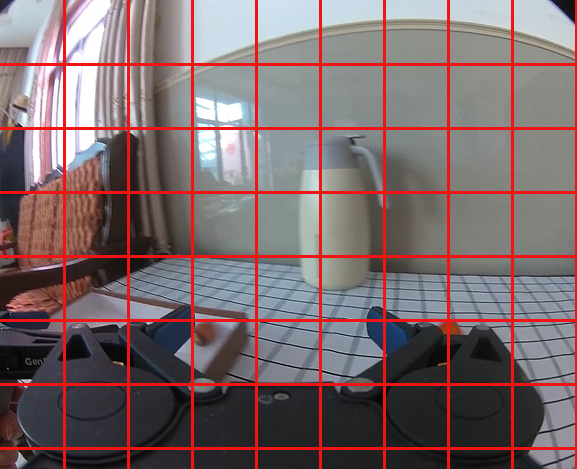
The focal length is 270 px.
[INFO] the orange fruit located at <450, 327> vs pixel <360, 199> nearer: The orange fruit located at <450, 327>.
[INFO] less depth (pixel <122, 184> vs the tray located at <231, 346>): The tray located at <231, 346>.
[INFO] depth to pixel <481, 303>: 354 mm.
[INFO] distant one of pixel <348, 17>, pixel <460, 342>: Pixel <348, 17>.
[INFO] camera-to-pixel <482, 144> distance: 415 mm.
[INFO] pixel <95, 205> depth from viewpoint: 660 mm.
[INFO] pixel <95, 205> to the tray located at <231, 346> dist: 666 mm.
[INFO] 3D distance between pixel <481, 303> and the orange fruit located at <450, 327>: 160 mm.
